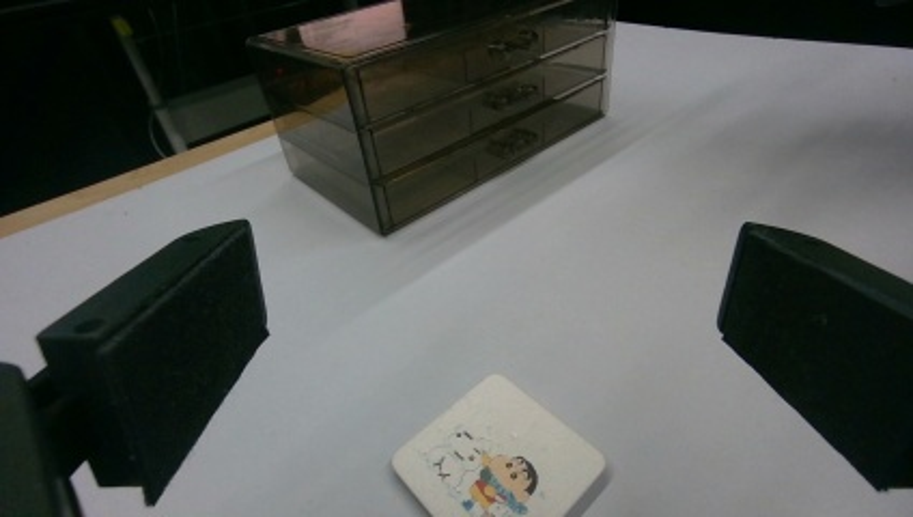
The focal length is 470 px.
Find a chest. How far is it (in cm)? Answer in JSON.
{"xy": [453, 98], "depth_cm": 28.3}
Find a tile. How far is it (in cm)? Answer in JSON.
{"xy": [498, 462], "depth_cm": 16.7}
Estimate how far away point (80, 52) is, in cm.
126.9
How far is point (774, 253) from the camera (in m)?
0.068
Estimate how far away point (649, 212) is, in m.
0.289
